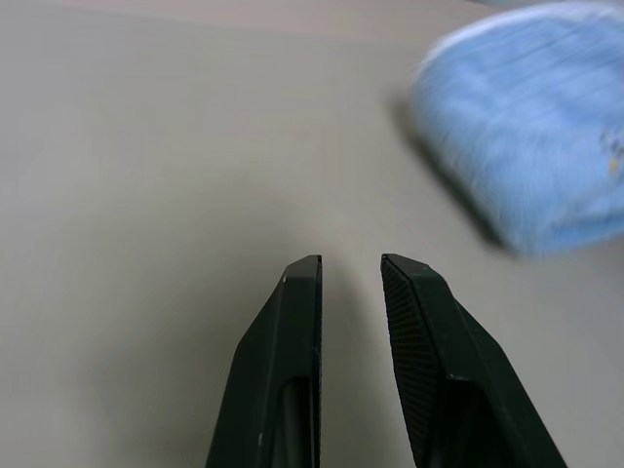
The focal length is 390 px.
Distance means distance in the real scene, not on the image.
| dist point (443, 54) to point (492, 359) | 15 cm |
| point (588, 16) z-depth | 16 cm |
| camera distance difference point (536, 26) vs point (291, 346) | 10 cm |
| depth reading for point (492, 359) | 6 cm |
